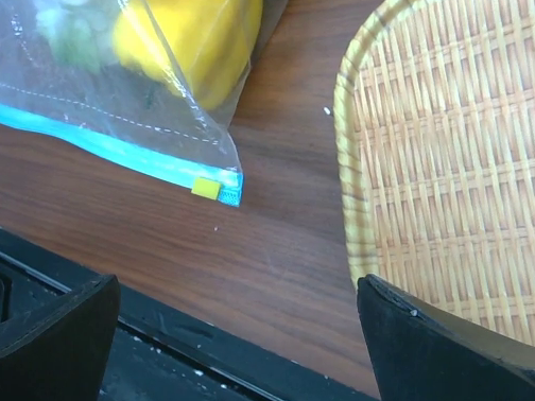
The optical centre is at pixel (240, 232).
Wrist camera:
xyz of the yellow pepper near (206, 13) relative to the camera, in centimeters, axes x right, y down, z forward.
(-1.8, -12.0, 22.7)

Assuming camera axes x right, y down, z forward, what's the position vector of the teal zip strip with respect to the gripper fingertips, in centimeters?
(-2.8, -4.8, 5.8)

